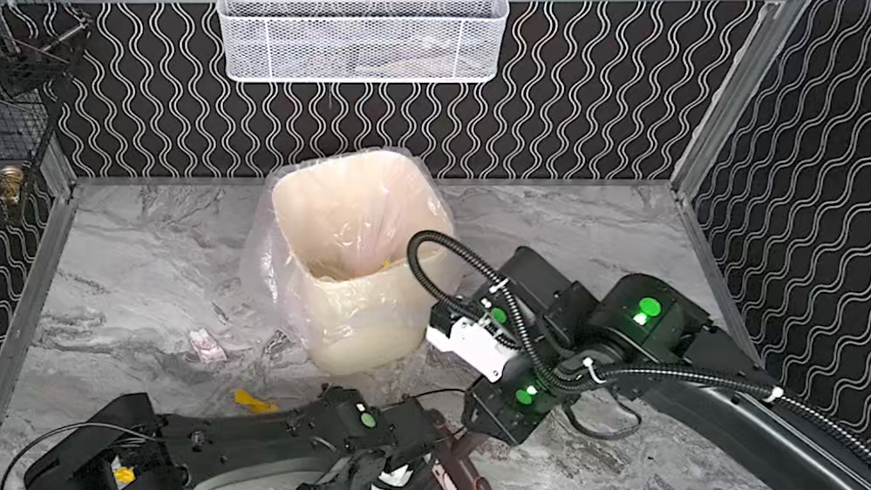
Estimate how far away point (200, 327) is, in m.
1.028
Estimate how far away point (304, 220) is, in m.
0.936
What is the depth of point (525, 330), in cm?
52.9
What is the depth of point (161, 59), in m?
1.075
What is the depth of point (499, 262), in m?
1.127
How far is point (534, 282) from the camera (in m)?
0.533
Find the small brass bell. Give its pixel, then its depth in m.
(11, 176), 0.831 m
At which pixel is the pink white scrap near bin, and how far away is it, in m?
(207, 348), 0.997 m
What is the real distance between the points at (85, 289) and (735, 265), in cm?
109.9
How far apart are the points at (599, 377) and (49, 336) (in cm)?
84.9
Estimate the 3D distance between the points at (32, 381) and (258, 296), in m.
0.407
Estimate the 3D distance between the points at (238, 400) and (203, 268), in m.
0.266
